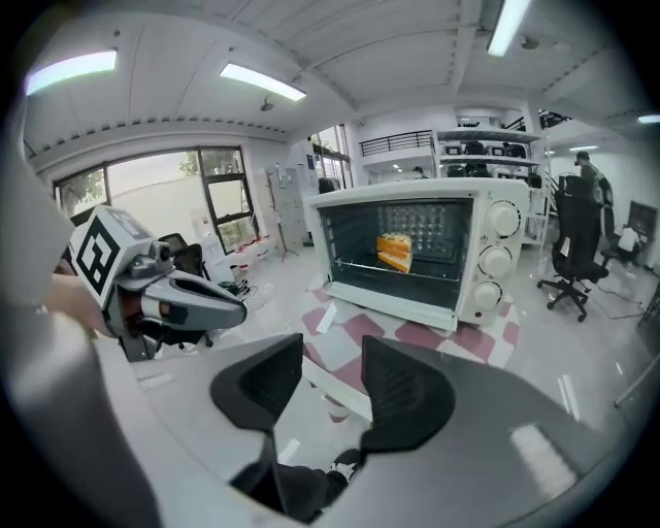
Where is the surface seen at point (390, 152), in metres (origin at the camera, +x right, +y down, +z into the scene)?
(1.707, -3.163, 3.937)

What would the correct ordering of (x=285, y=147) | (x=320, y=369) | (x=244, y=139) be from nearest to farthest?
1. (x=320, y=369)
2. (x=244, y=139)
3. (x=285, y=147)

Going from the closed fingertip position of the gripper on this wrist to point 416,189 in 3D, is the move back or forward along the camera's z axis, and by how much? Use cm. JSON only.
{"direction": "forward", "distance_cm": 10.3}

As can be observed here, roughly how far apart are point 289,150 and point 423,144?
3600 millimetres

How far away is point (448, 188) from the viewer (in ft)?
0.591

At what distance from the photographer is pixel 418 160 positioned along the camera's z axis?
11.910 feet

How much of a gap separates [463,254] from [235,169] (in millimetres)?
3926

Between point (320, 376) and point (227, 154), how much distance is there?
3.980 m

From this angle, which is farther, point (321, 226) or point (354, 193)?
point (321, 226)

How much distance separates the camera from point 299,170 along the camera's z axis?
11.324 feet

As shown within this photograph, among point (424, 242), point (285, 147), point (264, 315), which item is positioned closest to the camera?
point (424, 242)

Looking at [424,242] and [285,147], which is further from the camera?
[285,147]

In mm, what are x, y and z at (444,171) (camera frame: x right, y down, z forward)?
(1725, -1336, 1901)

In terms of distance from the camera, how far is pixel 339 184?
4.756m

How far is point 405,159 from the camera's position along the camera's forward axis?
3.798 meters

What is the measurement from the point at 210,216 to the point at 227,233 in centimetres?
49.2

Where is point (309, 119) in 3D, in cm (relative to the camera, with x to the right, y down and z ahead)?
(-49.0, -298.0, 264.3)

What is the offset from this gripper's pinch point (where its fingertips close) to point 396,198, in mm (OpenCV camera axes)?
(113, -153, 133)

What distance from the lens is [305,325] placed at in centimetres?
34.6

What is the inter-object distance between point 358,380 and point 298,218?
3532mm

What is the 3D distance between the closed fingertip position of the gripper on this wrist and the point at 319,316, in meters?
0.279

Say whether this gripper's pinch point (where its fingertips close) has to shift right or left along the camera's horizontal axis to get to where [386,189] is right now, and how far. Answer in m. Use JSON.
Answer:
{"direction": "right", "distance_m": 0.096}

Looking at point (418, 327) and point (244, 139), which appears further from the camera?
point (244, 139)

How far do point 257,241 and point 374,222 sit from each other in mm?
3028

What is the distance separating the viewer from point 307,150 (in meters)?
3.883

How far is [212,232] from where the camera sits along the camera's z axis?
252.0 centimetres

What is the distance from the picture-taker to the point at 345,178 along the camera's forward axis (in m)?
4.843
